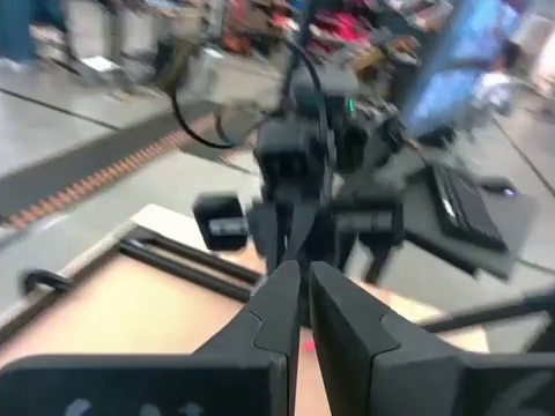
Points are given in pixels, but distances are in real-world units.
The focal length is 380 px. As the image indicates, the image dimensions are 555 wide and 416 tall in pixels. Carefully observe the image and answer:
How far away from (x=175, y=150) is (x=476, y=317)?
9.596 ft

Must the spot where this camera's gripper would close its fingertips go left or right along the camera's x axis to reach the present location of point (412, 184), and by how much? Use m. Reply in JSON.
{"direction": "right", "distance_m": 0.401}

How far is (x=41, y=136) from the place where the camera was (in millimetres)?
2870

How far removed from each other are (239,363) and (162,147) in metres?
3.307

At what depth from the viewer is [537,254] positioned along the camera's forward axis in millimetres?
2990

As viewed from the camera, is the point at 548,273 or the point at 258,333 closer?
the point at 258,333

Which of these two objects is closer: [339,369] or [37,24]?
[339,369]

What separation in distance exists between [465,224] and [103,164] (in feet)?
8.268

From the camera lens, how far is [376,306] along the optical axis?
2.93 inches

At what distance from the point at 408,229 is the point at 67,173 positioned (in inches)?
93.36

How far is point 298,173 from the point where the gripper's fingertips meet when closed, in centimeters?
23.0

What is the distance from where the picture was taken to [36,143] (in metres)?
2.748

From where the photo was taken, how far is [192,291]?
0.677 m

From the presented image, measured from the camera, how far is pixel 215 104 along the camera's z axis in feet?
14.249

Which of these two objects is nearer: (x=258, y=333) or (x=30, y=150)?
(x=258, y=333)

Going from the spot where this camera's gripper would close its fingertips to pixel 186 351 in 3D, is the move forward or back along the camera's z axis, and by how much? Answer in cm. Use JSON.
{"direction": "forward", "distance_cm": 46.0}

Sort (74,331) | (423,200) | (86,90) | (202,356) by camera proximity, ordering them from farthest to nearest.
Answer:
(86,90), (423,200), (74,331), (202,356)

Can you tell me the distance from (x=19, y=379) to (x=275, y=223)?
296mm

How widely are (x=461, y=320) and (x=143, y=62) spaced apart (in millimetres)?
4856

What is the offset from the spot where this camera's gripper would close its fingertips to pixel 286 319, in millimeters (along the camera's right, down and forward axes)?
(-7, 1, -40)

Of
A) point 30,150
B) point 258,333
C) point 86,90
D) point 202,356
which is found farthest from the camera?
point 86,90

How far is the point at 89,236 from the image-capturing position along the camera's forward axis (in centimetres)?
202.9

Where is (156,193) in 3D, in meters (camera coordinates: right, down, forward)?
(-0.824, -0.098, 2.538)

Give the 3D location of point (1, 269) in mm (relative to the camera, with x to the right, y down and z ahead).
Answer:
(-1284, 288, 1702)

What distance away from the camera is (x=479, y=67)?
3.619 ft

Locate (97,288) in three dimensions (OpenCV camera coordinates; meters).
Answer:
(-0.310, 0.139, 0.635)

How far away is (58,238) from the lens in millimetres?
1956
